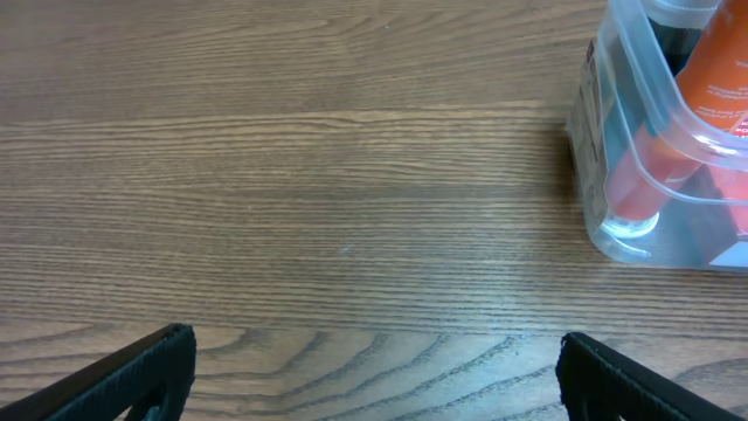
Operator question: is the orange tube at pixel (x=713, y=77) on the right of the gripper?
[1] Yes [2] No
1
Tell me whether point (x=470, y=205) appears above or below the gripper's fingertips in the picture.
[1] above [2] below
1
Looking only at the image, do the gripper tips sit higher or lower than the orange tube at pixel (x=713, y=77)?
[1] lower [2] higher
1
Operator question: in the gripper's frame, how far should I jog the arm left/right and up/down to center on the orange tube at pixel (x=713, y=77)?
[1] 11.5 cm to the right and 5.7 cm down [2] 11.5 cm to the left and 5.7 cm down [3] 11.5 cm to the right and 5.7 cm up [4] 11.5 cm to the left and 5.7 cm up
3
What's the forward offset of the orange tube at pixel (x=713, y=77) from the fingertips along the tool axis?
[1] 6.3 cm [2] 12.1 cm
1
